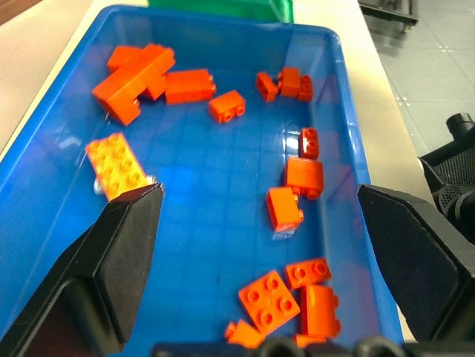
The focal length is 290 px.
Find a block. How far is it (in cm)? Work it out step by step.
Position in the image: (268, 300)
Edges: (255, 281), (282, 324)
Size in the image = √((282 - 255)² + (324 - 281)²) = 51 px
True size ≈ 2.9 cm
Depth = focal length · true size / size in the image = 290 · 2.9 / 51 = 16.5 cm
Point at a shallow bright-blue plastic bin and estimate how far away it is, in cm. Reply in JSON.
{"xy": [217, 170], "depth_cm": 24.6}
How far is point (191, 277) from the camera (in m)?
0.196
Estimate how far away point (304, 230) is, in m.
0.220
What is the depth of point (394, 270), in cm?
7.8
